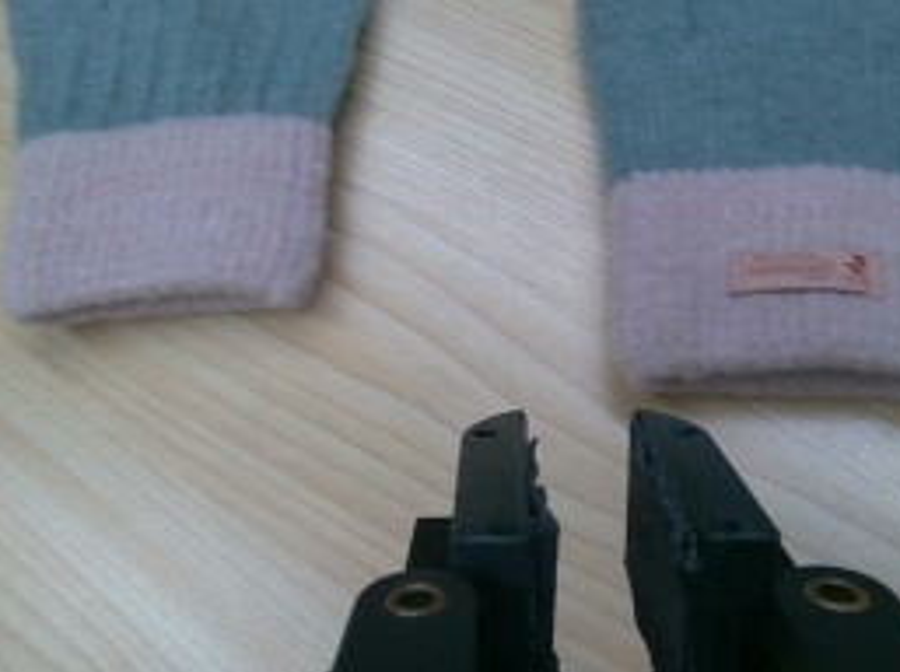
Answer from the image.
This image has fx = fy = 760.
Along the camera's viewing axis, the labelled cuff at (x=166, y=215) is 19 cm out.
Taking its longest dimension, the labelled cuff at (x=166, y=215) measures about 8 cm.
